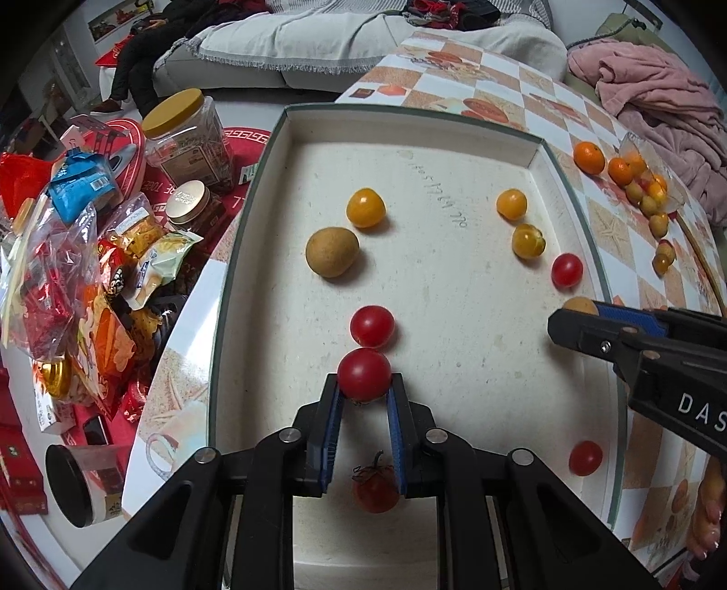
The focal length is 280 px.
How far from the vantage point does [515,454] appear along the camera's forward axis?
0.214 ft

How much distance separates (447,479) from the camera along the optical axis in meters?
0.061

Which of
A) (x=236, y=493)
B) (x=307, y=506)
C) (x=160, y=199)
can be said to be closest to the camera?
(x=236, y=493)

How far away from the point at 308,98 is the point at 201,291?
1.333 meters

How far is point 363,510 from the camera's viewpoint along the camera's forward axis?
0.361ft

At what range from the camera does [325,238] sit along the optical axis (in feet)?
0.423

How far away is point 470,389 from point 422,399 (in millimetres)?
26

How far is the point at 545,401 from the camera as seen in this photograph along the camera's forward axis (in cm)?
13.0

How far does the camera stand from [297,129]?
0.174m

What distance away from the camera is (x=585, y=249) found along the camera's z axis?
0.455 feet

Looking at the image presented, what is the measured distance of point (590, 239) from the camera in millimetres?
135

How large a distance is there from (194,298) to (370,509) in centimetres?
14.9

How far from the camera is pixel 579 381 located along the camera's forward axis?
0.135 meters

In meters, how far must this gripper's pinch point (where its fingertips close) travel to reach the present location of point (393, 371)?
0.014

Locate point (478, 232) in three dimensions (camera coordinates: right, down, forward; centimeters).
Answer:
(7.1, -4.9, 16.2)

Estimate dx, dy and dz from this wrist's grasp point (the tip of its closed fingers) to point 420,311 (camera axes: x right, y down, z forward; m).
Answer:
(0.028, -0.034, 0.012)

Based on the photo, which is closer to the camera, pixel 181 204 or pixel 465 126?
pixel 465 126

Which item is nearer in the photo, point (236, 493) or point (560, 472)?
point (236, 493)

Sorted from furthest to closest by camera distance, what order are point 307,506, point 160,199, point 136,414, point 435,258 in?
point 160,199 → point 136,414 → point 435,258 → point 307,506

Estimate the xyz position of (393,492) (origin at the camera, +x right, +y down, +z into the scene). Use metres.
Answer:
(0.011, 0.077, 0.100)

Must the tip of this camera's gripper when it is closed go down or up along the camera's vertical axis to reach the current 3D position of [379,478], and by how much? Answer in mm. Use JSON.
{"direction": "down", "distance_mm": 36}

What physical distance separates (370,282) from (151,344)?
0.289 m

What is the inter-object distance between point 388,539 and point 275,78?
1343 millimetres

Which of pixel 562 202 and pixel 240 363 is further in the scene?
pixel 562 202

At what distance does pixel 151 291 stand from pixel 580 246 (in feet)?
1.311

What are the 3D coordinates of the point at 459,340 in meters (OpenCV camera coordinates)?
(0.048, 0.016, 0.139)

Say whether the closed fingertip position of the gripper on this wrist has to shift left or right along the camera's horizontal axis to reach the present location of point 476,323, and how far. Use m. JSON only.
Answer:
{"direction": "right", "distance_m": 0.060}
